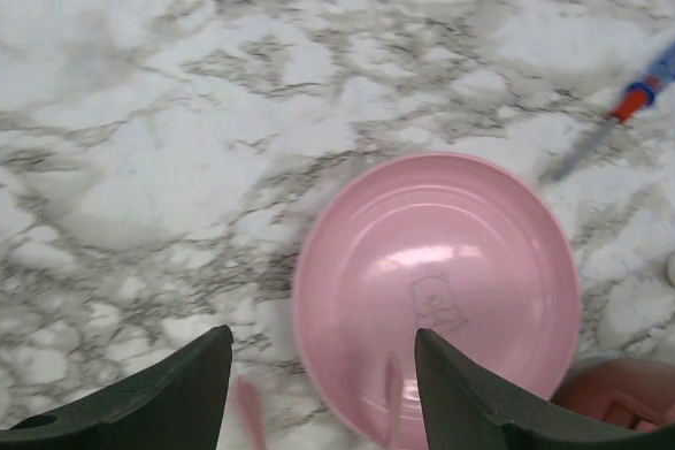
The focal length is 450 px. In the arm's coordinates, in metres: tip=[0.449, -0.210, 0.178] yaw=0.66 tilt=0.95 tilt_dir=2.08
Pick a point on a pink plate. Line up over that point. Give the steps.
Pink plate: pixel (437, 241)
Where the gripper would land: (286, 323)
Gap right in the picture ≈ 0.105 m
Gap up in the picture ≈ 0.057 m
Picture right, in the arm's axes = (cos(yaw), sin(yaw)) = (cos(0.66), sin(0.66)) = (0.790, 0.613)
Picture up, in the arm's axes = (-sin(yaw), cos(yaw)) = (-0.613, 0.790)
Move = gap right × picture right + gap up × picture up = 0.105 × (0.790, 0.613) + 0.057 × (-0.613, 0.790) = (0.048, 0.109) m
Goal = tip + move = (0.449, -0.210) + (0.048, 0.109) = (0.497, -0.101) m
Distance to move = √(0.048² + 0.109²) = 0.119 m
Lined up to begin with (within 0.02 m)? 0.119 ≥ 0.02, so no
